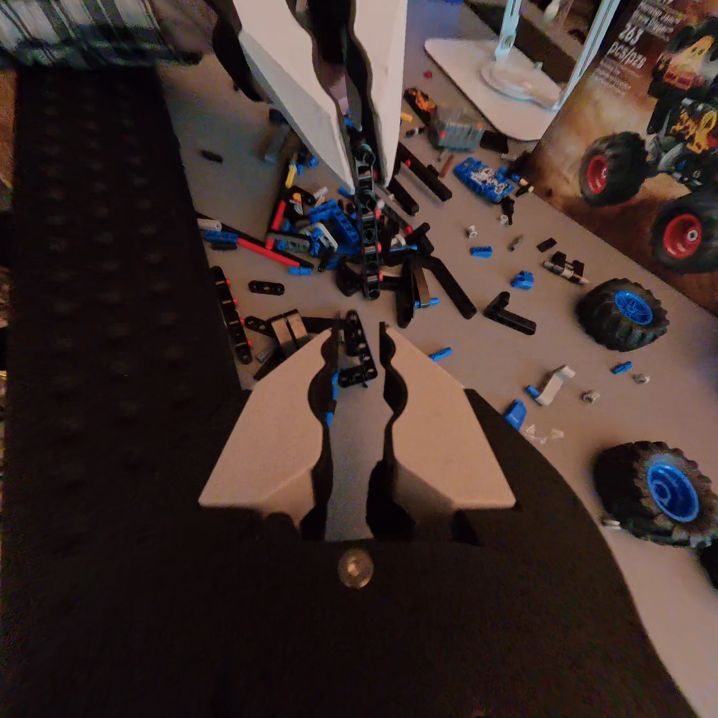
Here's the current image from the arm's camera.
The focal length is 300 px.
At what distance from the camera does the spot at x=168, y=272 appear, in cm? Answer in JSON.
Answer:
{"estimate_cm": 17.4}
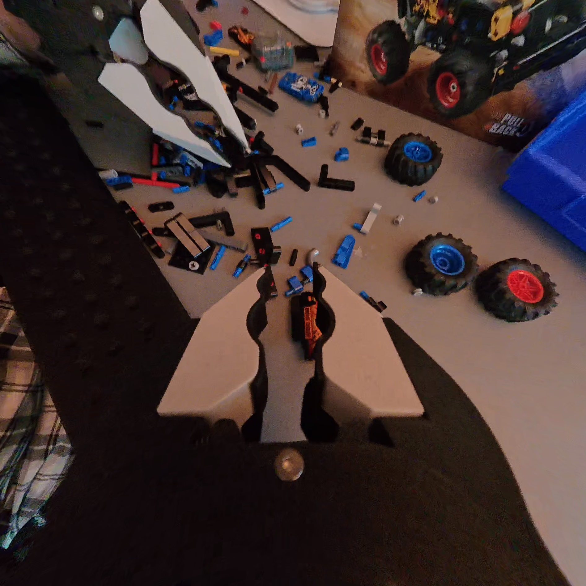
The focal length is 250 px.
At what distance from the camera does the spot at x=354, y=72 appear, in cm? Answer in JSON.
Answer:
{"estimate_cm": 31.6}
